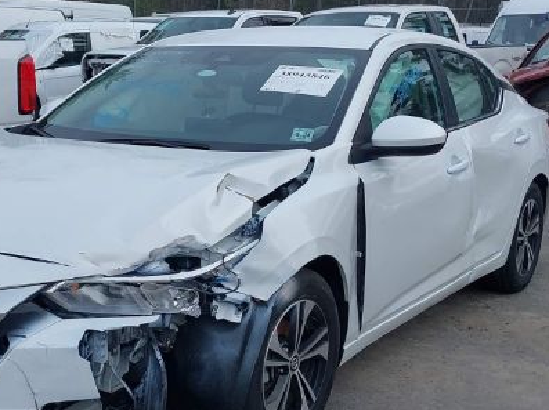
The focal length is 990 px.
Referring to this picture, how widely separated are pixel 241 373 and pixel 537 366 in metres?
2.21

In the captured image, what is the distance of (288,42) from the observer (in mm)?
5067

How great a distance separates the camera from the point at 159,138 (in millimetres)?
4489

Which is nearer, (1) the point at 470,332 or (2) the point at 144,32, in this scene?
(1) the point at 470,332

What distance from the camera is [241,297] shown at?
11.7ft

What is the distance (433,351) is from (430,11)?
33.9ft

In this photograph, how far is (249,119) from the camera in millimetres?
4546

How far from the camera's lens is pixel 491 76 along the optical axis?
20.4 feet

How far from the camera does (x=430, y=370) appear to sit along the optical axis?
5.01 m

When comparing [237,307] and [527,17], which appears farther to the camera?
[527,17]

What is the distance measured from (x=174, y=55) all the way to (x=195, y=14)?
11286 millimetres

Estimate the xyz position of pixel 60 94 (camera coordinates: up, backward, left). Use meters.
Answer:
(1.37, -12.06, 2.65)

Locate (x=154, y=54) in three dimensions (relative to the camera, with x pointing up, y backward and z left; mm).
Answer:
(808, -5302, 648)

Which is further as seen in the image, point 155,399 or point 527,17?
point 527,17

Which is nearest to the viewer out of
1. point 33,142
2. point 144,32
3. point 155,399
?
point 155,399

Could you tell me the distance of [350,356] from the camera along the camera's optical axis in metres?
4.35

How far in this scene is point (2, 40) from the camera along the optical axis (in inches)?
291

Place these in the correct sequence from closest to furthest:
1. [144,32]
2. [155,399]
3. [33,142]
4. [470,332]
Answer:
[155,399] < [33,142] < [470,332] < [144,32]

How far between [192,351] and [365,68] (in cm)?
180

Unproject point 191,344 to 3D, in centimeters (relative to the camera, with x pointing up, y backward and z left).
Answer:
(-50, -353, 30)

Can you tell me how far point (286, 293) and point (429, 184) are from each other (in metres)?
1.39

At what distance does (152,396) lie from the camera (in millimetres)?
3351

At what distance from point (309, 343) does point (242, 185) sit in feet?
2.36
